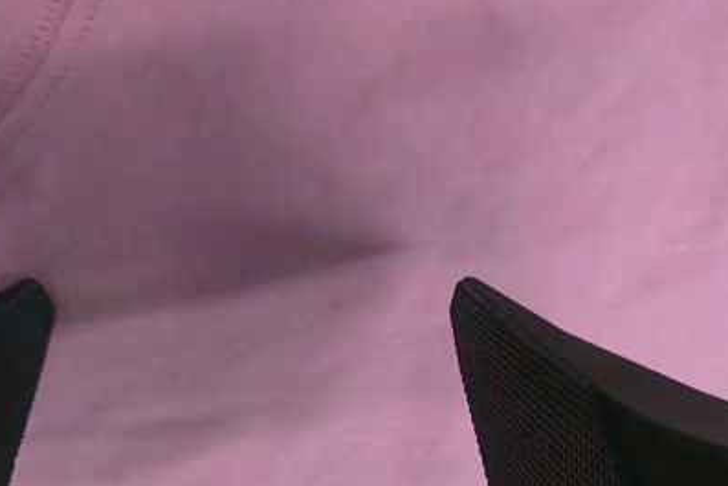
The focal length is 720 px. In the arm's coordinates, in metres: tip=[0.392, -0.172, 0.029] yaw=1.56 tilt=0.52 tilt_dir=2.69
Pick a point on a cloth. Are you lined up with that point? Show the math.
Cloth: pixel (246, 50)
Going straight down, the gripper lands at: (233, 268)
Error right in the picture ≈ 0.003 m
Error up in the picture ≈ 0.049 m
Picture right, in the arm's axes = (cos(yaw), sin(yaw)) = (cos(1.56), sin(1.56)) = (0.011, 1.000)
Picture up, in the arm's axes = (-sin(yaw), cos(yaw)) = (-1.000, 0.011)
Move = error right * picture right + error up * picture up = 0.003 * (0.011, 1.000) + 0.049 * (-1.000, 0.011) = (-0.049, 0.004) m
Goal = tip + move = (0.392, -0.172) + (-0.049, 0.004) = (0.343, -0.168) m
Distance to move = sqrt((-0.049)^2 + 0.004^2) = 0.049 m
Lined up (within 0.02 m)? 0.049 >= 0.02, so no
